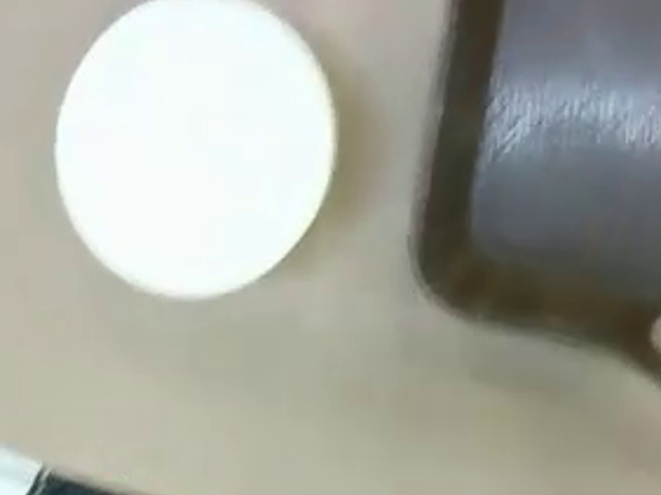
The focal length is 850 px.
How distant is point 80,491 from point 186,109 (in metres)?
0.347

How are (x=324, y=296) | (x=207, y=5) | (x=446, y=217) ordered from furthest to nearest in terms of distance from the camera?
1. (x=324, y=296)
2. (x=446, y=217)
3. (x=207, y=5)

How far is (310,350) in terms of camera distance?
369 millimetres

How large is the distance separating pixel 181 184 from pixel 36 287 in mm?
125

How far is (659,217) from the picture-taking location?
324 mm

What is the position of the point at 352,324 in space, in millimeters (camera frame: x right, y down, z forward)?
(10, 33, 363)

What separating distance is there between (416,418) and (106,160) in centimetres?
16.9

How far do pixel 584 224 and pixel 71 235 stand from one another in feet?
0.761

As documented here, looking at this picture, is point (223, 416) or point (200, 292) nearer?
point (200, 292)

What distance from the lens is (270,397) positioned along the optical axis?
1.234 ft

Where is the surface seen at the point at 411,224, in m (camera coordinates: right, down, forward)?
(0.033, -0.010, 0.351)

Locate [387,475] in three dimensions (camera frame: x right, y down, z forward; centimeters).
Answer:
(2.6, 10.1, 36.8)

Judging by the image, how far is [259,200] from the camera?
0.314 meters

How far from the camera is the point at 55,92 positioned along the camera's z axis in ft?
1.256

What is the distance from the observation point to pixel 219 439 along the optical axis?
0.385 m

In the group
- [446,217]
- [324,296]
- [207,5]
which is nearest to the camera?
[207,5]

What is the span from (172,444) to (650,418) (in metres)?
0.219

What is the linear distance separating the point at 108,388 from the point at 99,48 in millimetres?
165

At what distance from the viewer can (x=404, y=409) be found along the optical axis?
362 millimetres

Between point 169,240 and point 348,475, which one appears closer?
point 169,240

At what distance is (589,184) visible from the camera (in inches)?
12.98

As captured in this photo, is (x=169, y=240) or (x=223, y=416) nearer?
(x=169, y=240)

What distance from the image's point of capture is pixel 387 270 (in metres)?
0.356
